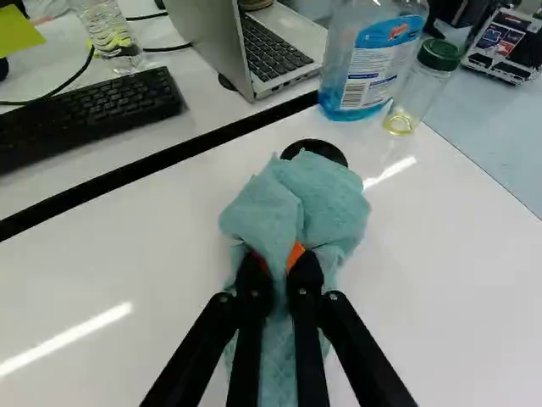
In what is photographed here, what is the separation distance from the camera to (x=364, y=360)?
0.289 feet

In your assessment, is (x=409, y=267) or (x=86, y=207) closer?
(x=409, y=267)

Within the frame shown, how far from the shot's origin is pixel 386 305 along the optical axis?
0.638 ft

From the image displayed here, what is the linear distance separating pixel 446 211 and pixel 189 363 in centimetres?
29.1

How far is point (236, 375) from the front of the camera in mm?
84

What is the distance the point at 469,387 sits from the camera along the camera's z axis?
0.536ft

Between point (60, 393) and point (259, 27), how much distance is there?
1.930ft

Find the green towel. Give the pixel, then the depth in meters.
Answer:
(326, 203), 0.165 meters

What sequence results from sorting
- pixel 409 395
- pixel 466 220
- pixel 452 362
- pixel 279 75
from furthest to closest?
pixel 279 75 > pixel 466 220 > pixel 452 362 > pixel 409 395

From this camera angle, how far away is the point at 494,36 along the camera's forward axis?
4.655 ft

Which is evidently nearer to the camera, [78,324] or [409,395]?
[409,395]

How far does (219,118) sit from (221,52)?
93 millimetres

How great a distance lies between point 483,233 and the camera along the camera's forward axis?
0.226 meters

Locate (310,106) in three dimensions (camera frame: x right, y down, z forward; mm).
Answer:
(53, -171, 332)

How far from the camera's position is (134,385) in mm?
167

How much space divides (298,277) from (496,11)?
2.440m

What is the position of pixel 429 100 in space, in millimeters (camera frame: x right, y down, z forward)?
(185, -134, 244)

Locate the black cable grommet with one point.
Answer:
(329, 148)

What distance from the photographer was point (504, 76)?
60.83 inches
